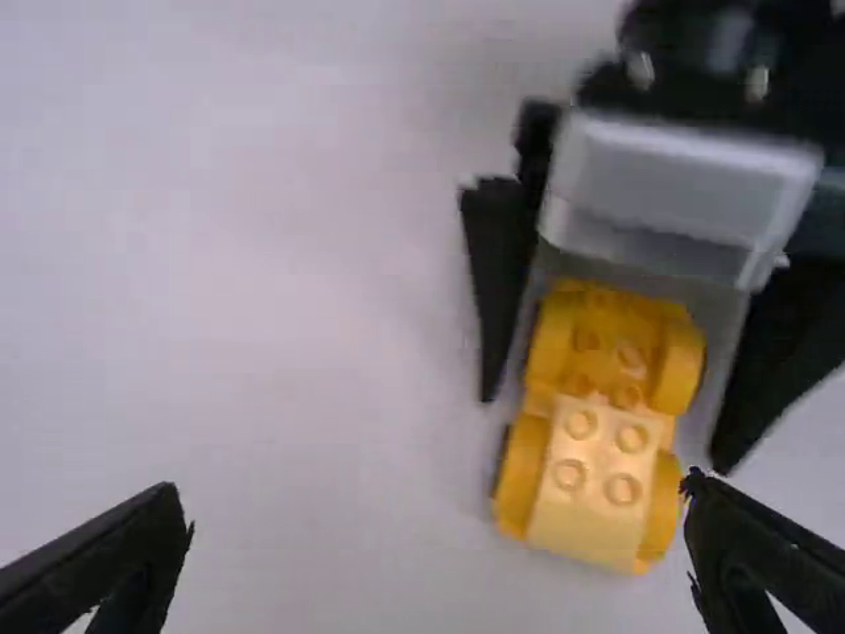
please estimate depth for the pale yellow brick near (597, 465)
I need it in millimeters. Looks like 158 millimeters.
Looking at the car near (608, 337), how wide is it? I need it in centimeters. Something like 5.2 centimeters.
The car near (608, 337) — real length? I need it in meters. Somewhere around 0.095 meters.
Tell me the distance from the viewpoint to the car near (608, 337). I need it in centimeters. It's about 18.7 centimeters away.
